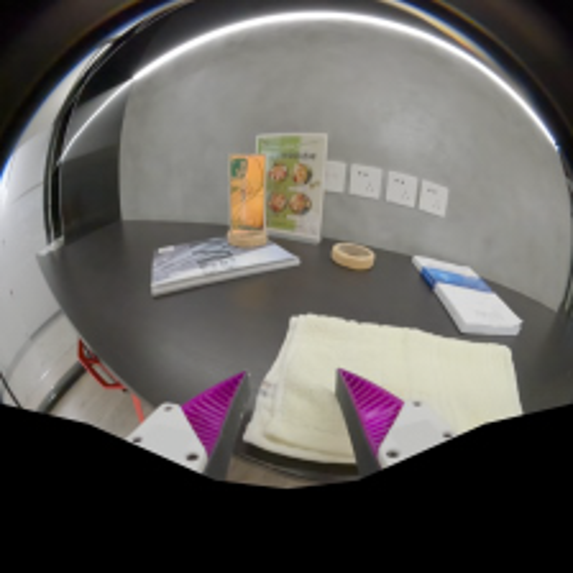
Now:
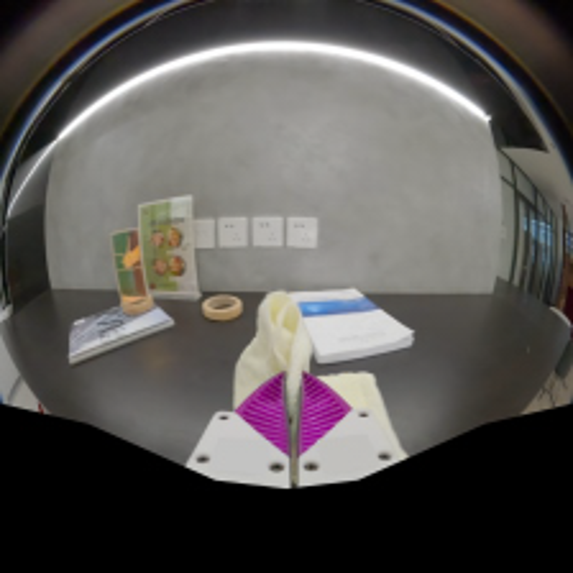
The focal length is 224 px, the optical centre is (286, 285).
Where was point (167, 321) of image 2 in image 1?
[291, 259]
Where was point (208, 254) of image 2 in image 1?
[335, 198]
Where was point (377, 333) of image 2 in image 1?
[498, 315]
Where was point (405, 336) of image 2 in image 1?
[515, 324]
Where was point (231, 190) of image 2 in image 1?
[368, 139]
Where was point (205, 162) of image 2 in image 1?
[339, 106]
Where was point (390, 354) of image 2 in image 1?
[505, 337]
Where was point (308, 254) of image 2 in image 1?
[436, 221]
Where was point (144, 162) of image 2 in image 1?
[263, 95]
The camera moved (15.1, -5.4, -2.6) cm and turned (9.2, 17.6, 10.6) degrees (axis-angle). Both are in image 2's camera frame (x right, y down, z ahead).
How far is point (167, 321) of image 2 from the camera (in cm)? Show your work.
Match in image 1: (291, 259)
Lens distortion: too large to triangulate
Depth: about 48.4 cm
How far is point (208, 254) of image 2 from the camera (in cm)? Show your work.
Match in image 1: (335, 198)
Lens distortion: too large to triangulate
Depth: about 66.1 cm
